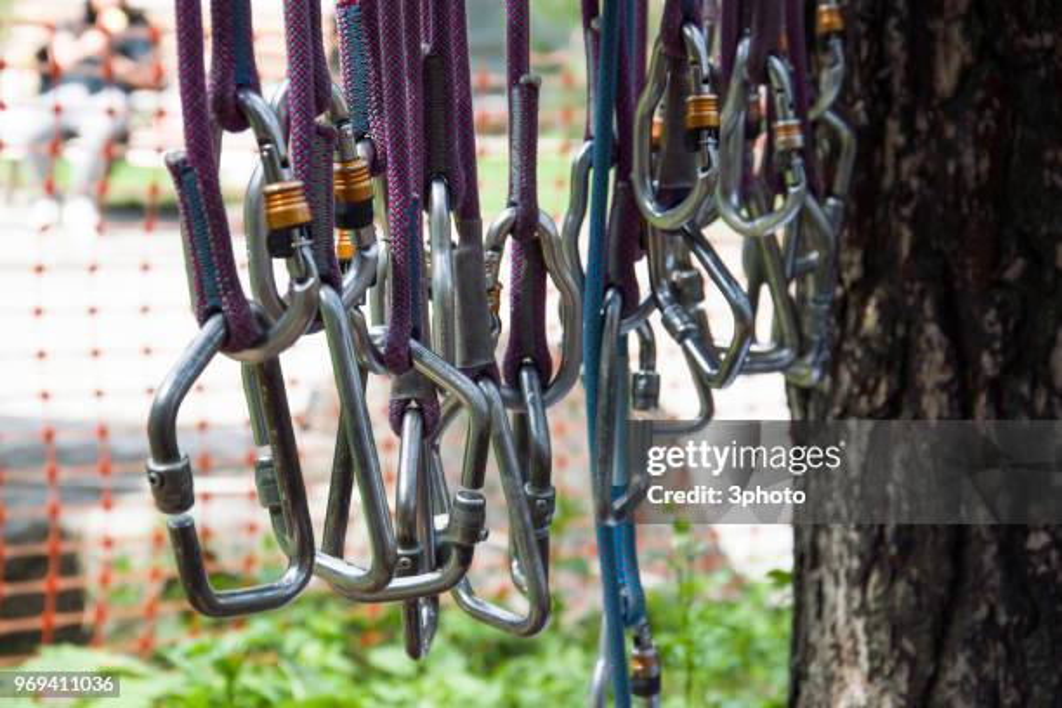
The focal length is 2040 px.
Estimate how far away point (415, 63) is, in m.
0.83
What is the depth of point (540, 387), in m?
0.90
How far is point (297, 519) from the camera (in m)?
0.79
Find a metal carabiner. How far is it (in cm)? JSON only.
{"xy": [183, 495], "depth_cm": 75.1}
